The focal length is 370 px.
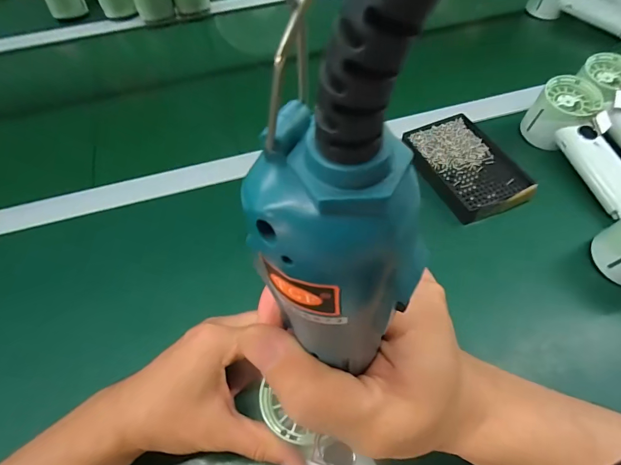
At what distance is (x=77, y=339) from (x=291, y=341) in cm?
103.2

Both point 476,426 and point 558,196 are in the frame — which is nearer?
point 476,426

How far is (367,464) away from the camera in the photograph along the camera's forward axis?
0.243 meters

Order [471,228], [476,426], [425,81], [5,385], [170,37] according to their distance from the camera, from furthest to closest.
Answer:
[5,385]
[425,81]
[170,37]
[471,228]
[476,426]

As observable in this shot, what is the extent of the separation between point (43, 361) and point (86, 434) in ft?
2.927

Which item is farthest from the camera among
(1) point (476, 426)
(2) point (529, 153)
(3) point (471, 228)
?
(2) point (529, 153)

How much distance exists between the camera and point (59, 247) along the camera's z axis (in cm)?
59.6

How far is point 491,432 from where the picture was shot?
167mm

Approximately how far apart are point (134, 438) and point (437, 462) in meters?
0.210

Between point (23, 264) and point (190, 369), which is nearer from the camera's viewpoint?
point (190, 369)

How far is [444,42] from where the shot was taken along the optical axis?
786 millimetres

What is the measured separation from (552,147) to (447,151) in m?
0.126

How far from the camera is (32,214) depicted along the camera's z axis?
51.8cm

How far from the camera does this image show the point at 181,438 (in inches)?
9.22

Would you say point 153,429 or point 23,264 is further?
point 23,264

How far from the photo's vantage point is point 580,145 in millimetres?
420

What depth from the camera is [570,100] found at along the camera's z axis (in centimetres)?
43.8

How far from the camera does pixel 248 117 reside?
0.682 meters

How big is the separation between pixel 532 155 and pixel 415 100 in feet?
1.422

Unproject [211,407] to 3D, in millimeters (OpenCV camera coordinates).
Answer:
(-65, 115, 240)

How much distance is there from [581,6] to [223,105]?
62.9 centimetres

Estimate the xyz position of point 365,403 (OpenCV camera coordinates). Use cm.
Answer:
(1.9, 6.0, 12.7)

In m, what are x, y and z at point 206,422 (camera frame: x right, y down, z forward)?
(-0.067, 0.124, 0.238)
